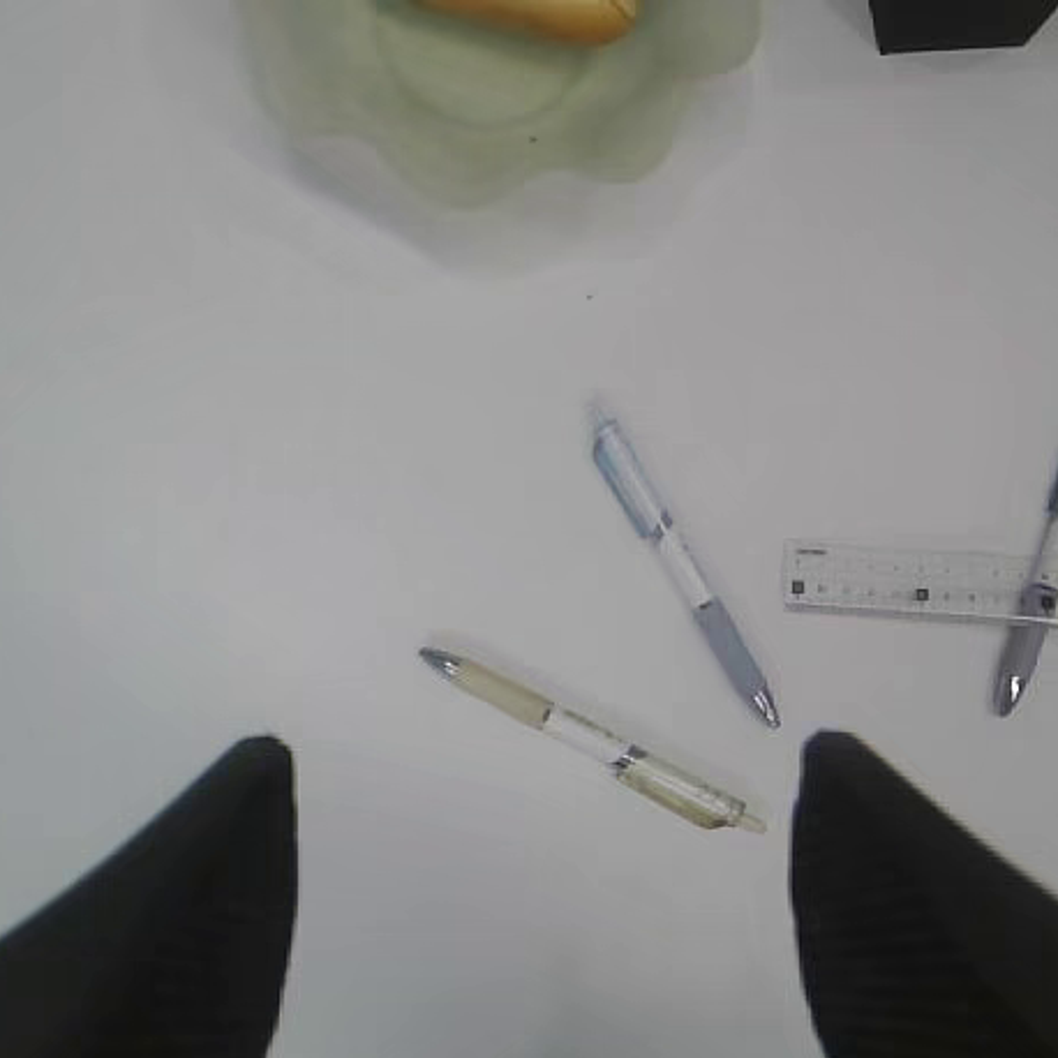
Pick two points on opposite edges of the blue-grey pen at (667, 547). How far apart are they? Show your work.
Physical size ≈ 14.5 cm
Edge pixels: (592, 417), (771, 727)
Size in the image = √((771 - 592)² + (727 - 417)²) = 358 px
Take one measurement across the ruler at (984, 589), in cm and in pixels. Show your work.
Physical size ≈ 2.7 cm
Edge pixels: (983, 620), (986, 555)
Size in the image = √((986 - 983)² + (620 - 555)²) = 65 px
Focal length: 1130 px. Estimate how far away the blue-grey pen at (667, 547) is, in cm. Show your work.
Distance = focal length × physical size / size in the image = 1130 × 14.5 / 358 = 45.8 cm
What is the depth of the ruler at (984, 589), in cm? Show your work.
Distance = focal length × physical size / size in the image = 1130 × 2.7 / 65 = 46.9 cm
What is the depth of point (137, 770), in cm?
43.4
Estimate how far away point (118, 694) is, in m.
0.438
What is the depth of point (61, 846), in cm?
42.8
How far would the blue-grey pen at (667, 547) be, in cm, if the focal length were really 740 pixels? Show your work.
Distance = focal length × physical size / size in the image = 740 × 14.5 / 358 = 30.0 cm
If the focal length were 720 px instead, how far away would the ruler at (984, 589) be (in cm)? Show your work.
Distance = focal length × physical size / size in the image = 720 × 2.7 / 65 = 29.9 cm
